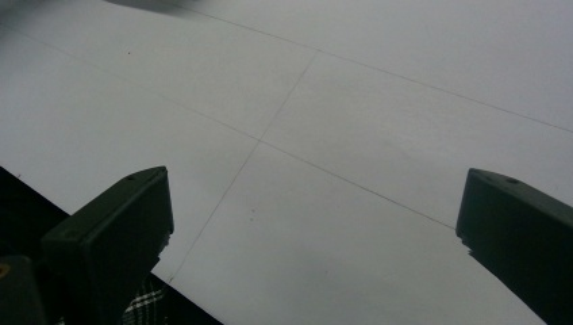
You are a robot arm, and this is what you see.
> If I'm looking through this camera, how far away is the spot at pixel 296,187? Reply in plain English.
Looks like 7.6 in.
> camera to the spot at pixel 197,165 distance pls
Reply in plain English.
Its depth is about 8.2 in.
> So how far away from us is the spot at pixel 265,132 in this picture? Reply in plain English.
It's 8.4 in away.
> The spot at pixel 211,244 to the spot at pixel 497,80, how far? Reply in plain English.
My estimate is 9.0 in.
> Is the spot at pixel 281,85 nearer than 20 in to the camera or not? Return a boolean.
True
